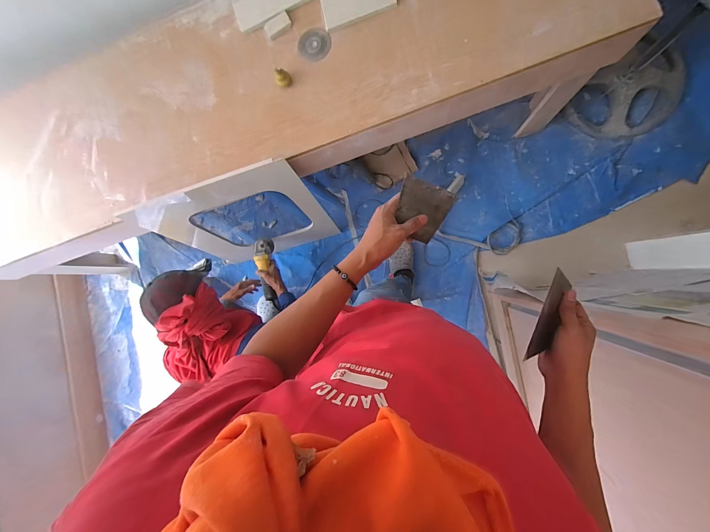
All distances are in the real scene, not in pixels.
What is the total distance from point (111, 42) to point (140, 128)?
1.091 ft

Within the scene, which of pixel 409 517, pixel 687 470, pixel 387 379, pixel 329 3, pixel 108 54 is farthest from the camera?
pixel 108 54

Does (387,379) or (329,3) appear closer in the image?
(387,379)

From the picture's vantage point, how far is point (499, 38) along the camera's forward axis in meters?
0.833

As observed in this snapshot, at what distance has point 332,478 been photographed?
0.422 ft

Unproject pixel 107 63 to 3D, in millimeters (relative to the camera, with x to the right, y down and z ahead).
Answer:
(-821, -671, 997)

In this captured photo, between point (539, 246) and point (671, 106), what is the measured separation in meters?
0.733

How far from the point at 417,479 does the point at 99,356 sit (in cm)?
211.1

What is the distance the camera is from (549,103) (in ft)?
3.959

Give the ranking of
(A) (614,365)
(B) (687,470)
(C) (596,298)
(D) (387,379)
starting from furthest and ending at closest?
(C) (596,298), (A) (614,365), (B) (687,470), (D) (387,379)

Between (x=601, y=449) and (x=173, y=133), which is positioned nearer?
(x=601, y=449)

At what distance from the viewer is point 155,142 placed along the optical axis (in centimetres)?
98.6

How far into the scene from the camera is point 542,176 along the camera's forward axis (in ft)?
4.464

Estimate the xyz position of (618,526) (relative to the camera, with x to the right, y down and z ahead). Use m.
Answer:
(0.468, 0.462, 0.534)

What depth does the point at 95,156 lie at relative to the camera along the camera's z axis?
3.321 ft

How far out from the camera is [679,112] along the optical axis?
1.247 m

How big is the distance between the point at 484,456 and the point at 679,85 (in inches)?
70.80

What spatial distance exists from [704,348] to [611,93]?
1334 millimetres

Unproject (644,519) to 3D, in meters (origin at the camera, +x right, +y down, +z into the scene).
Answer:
(0.484, 0.425, 0.503)

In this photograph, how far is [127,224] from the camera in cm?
107.7

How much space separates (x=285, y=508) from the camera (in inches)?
4.27

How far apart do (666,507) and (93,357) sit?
233.0 cm
